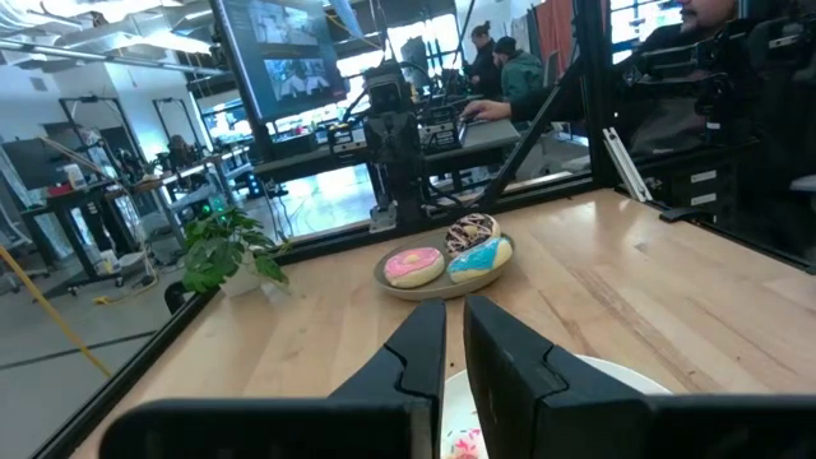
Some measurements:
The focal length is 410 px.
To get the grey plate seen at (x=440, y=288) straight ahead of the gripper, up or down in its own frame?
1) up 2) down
2
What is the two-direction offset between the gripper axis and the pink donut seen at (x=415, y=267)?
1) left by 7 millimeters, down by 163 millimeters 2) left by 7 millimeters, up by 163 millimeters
1
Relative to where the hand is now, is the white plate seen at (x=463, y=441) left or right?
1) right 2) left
1
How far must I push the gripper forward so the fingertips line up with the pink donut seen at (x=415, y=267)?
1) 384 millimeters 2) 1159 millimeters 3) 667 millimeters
1
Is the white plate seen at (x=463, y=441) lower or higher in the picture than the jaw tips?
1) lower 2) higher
1
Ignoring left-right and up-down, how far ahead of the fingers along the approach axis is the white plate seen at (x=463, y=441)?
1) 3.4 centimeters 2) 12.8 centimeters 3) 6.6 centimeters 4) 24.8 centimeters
2
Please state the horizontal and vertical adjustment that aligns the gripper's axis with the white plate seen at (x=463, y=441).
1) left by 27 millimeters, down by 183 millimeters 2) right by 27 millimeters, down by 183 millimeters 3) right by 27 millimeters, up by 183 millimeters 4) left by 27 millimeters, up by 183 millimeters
2
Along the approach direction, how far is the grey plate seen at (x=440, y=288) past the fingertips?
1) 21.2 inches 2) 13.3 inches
2
